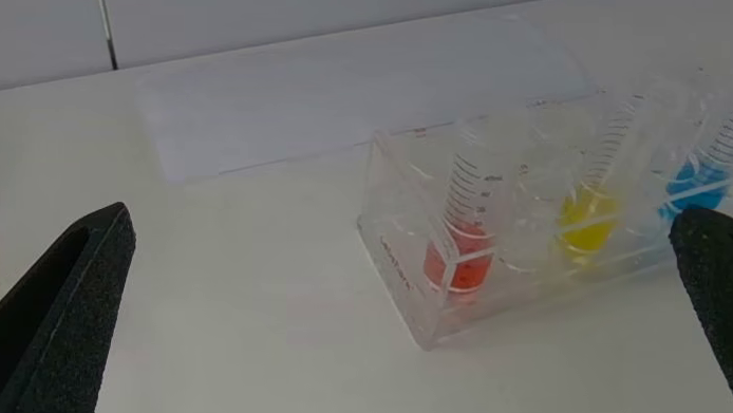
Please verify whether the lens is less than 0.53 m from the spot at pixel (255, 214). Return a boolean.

True

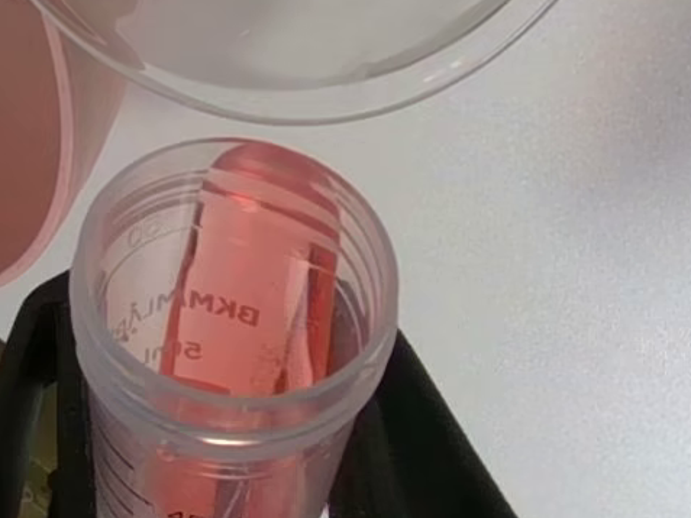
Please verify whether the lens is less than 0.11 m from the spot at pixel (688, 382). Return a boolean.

False

